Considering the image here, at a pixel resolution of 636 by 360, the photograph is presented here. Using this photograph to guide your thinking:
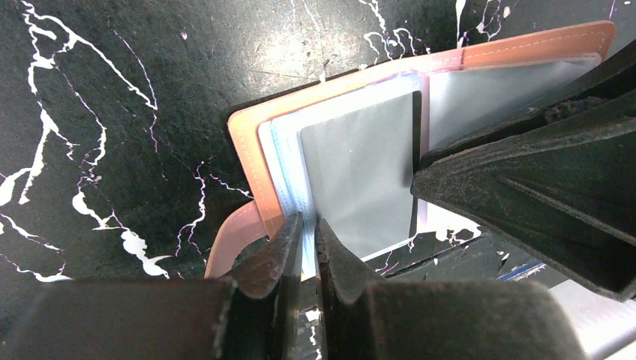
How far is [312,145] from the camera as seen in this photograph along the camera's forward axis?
0.431ft

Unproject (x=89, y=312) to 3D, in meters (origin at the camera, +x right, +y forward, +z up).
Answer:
(-0.022, 0.032, -0.013)

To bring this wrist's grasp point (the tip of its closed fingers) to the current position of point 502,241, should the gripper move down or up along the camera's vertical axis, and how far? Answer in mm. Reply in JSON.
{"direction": "down", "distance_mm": 26}

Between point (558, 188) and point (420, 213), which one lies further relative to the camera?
point (420, 213)

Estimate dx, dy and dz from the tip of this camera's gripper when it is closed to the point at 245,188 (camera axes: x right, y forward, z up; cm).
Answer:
(-2.7, -0.8, 1.5)

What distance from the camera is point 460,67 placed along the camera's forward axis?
142 mm

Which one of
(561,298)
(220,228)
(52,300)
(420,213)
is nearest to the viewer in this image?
(52,300)

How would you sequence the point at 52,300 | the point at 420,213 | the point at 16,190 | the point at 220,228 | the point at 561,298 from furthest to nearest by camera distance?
the point at 561,298 > the point at 420,213 > the point at 220,228 > the point at 16,190 > the point at 52,300

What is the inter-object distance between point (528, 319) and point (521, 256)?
0.290 meters

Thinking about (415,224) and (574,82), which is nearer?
(574,82)

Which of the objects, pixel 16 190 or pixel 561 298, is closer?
pixel 16 190

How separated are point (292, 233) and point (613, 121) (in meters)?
0.102

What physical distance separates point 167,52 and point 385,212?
0.117m

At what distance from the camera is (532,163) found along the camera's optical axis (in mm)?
112

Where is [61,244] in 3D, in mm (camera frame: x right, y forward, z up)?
(-98, 126, -24)

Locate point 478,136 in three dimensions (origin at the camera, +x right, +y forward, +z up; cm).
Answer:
(6.9, 13.4, 2.0)

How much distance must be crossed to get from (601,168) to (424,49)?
77 mm

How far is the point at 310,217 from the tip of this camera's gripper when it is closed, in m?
0.002

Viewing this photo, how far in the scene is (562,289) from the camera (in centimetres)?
33.6

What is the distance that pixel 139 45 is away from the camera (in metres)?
0.102

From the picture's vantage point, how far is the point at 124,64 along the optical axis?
0.337 feet

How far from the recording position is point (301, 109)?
127 millimetres

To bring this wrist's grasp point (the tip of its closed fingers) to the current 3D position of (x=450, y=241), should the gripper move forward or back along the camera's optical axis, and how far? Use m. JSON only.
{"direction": "forward", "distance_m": 0.070}

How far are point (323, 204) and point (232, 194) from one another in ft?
0.133

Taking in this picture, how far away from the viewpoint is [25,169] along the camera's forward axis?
108 millimetres

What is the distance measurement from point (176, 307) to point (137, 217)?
0.114 m

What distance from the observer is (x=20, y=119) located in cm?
10.0
